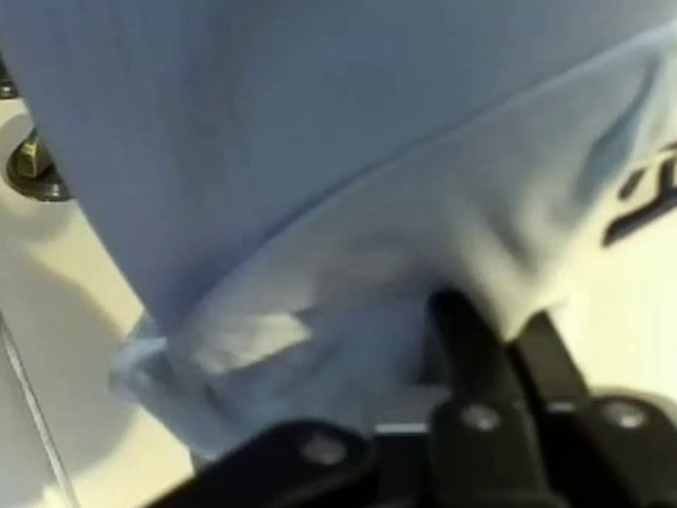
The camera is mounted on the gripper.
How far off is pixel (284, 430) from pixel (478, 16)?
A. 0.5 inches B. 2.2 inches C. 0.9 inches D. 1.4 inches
B. 2.2 inches
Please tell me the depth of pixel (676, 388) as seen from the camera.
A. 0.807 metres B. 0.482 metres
B. 0.482 metres
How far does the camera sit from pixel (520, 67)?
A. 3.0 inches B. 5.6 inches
B. 5.6 inches
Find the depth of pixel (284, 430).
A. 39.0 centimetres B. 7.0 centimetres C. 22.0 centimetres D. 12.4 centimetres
D. 12.4 centimetres
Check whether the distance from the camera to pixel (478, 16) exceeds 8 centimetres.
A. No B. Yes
B. Yes
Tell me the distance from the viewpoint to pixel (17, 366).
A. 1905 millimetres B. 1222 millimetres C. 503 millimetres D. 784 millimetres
C. 503 millimetres
